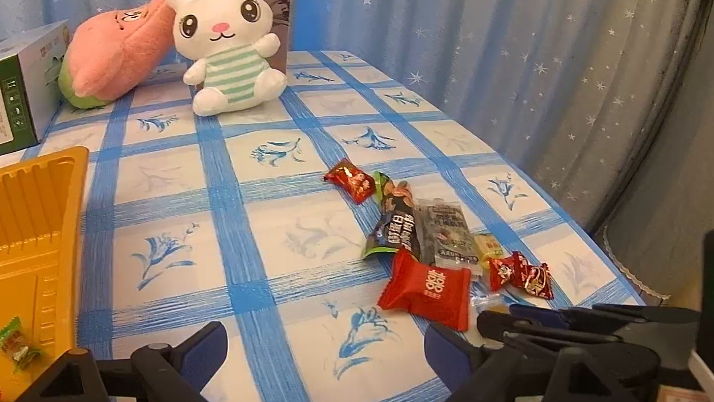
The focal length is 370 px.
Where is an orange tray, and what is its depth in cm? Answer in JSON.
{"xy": [12, 221], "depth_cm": 23.2}
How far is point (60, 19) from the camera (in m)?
0.52
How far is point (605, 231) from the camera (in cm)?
101.7
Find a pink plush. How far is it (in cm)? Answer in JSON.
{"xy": [115, 48], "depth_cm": 37.5}
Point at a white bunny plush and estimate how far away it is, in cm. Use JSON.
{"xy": [219, 29], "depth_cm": 35.9}
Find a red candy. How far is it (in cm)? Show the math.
Position in the image: (435, 294)
Edge pixels: (422, 316), (436, 267)
Apparent span = √((436 − 422)² + (316 − 267)²) = 51 px
True span ≈ 3.5 cm
Distance from the camera = focal length × true span / apparent span = 370 × 3.5 / 51 = 25.4 cm
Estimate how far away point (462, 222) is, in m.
0.30
